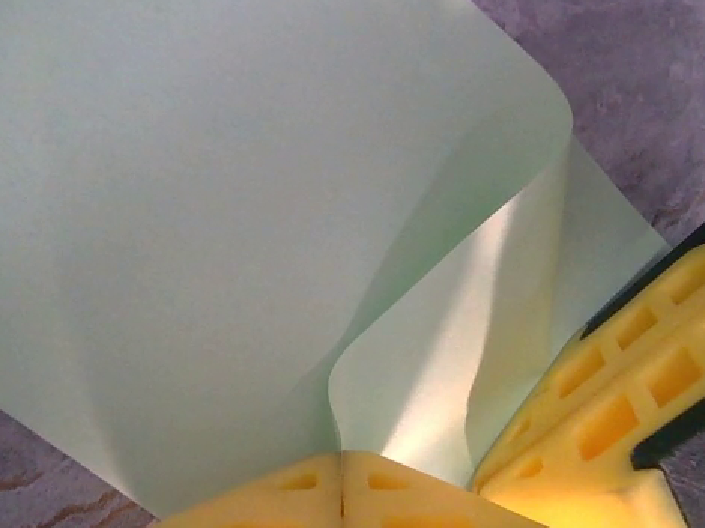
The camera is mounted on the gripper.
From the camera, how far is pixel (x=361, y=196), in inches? approx. 3.9 in
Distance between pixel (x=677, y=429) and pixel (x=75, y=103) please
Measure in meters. approx. 0.088 m
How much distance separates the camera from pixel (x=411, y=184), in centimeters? approx. 10.2 cm
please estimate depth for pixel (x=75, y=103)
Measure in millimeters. approx. 79 mm
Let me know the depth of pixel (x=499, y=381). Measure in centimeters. approx. 10.7 cm
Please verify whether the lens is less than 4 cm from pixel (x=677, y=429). no
